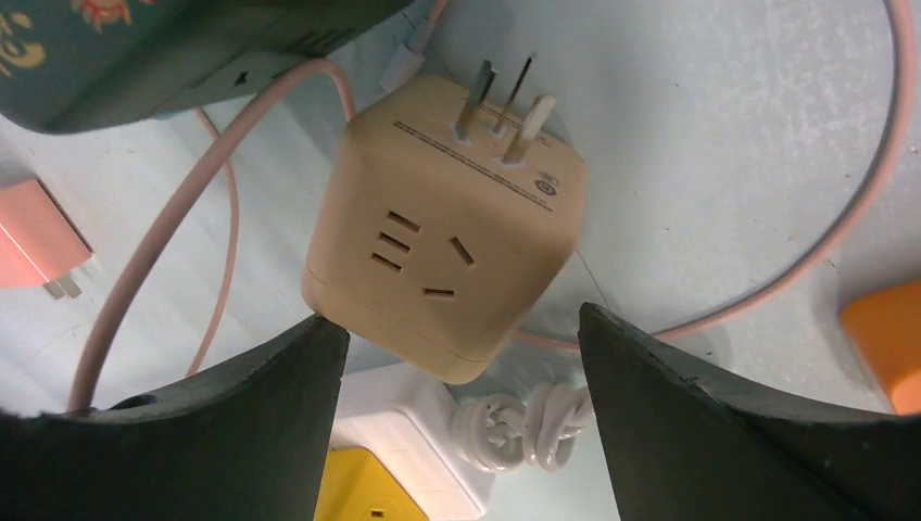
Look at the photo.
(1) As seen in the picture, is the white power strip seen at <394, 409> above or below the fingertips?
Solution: below
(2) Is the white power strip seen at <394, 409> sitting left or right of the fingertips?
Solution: left
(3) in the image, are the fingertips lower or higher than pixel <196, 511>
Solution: higher
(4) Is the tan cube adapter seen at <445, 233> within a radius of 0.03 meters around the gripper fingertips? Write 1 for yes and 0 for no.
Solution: 0
